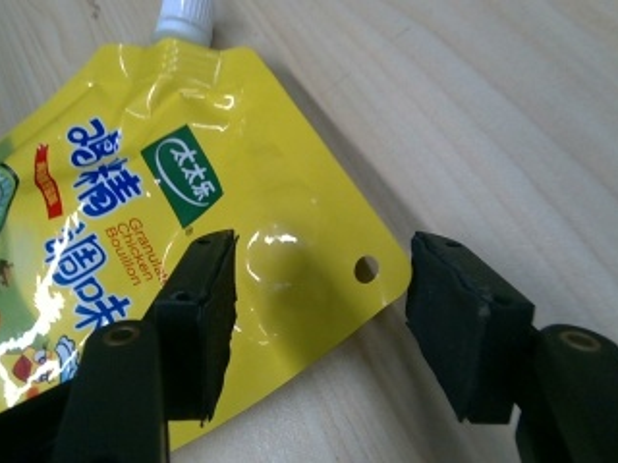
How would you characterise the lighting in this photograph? The lighting is moderate, with bright reflections appearing on the glossy packaging.
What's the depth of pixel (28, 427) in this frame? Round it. Approx. 2 inches
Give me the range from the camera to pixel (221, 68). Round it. Approx. 6 inches
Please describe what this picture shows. The picture shows a yellow pouch with a white cap, labelled in Chinese and English as granulated chicken bouillon, lying on a light wood-grain surface with the black jaws of a gripper near one of its corners.
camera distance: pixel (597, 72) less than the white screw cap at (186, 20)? Yep
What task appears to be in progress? The gripper appears to be positioned to grasp, or to have just released, a corner of the yellow package.
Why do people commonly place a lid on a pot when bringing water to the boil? A lid retains heat and steam, so the water boils sooner.
